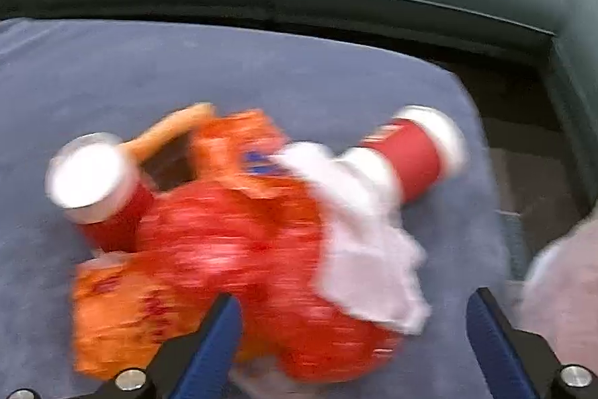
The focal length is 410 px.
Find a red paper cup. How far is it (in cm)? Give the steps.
Pixel: (418, 148)
Edges: (384, 125), (431, 185)
Apparent size = sqrt((431 - 384)**2 + (185 - 125)**2) = 76 px
Physical size ~ 5.7 cm
Distance from the camera = focal length * physical size / apparent size = 410 * 5.7 / 76 = 30.8 cm
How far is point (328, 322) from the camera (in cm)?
18.0
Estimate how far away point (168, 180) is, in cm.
30.7
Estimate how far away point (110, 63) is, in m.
0.38
